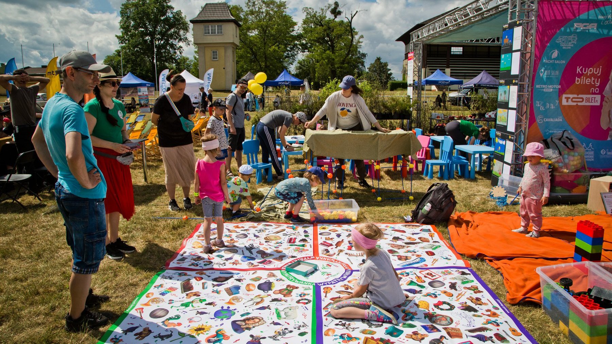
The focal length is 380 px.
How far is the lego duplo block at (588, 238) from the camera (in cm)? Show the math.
Endpoints: (575, 235), (602, 242)
Physical size ≈ 25.0 cm
Size in pixels = √((602 − 575)² + (242 − 235)²) = 28 px
Distance from the camera = focal length × physical size / size in pixels = 380 × 25.0 / 28 = 339.3 cm
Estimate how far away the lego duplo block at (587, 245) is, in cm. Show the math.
Endpoints: (575, 243), (601, 250)
Physical size ≈ 24.8 cm
Size in pixels = √((601 − 575)² + (250 − 243)²) = 27 px
Distance from the camera = focal length × physical size / size in pixels = 380 × 24.8 / 27 = 349.0 cm
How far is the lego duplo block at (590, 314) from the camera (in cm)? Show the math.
Endpoints: (569, 311), (608, 320)
Physical size ≈ 27.9 cm
Size in pixels = √((608 − 569)² + (320 − 311)²) = 40 px
Distance from the camera = focal length × physical size / size in pixels = 380 × 27.9 / 40 = 265.1 cm
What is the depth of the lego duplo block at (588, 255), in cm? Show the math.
Endpoints: (574, 253), (601, 255)
Physical size ≈ 24.6 cm
Size in pixels = √((601 − 574)² + (255 − 253)²) = 27 px
Distance from the camera = focal length × physical size / size in pixels = 380 × 24.6 / 27 = 346.2 cm
